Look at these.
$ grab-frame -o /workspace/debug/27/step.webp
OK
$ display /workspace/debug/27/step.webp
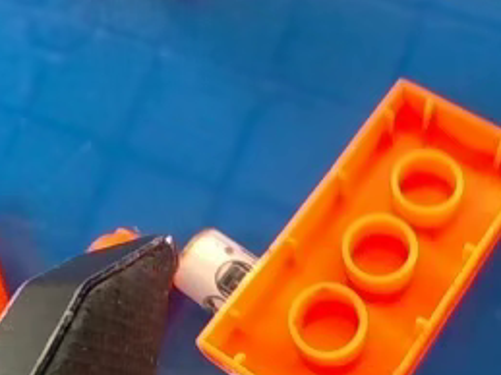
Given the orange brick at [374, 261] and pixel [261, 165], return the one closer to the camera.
the orange brick at [374, 261]

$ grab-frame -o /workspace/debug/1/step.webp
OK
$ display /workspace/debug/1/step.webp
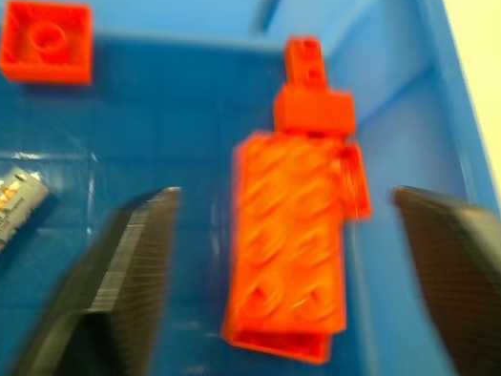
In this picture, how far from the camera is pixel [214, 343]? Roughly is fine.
138 millimetres

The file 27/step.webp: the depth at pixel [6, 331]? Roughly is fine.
76 millimetres

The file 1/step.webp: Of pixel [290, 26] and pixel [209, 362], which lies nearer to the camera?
pixel [209, 362]

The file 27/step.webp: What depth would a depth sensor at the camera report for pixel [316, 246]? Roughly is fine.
133 millimetres

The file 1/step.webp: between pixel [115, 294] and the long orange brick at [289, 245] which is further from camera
the long orange brick at [289, 245]

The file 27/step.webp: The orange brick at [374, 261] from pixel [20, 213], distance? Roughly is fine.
86 millimetres

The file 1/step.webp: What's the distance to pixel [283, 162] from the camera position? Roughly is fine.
139 millimetres

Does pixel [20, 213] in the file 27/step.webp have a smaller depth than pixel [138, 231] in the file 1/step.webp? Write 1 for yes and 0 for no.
0

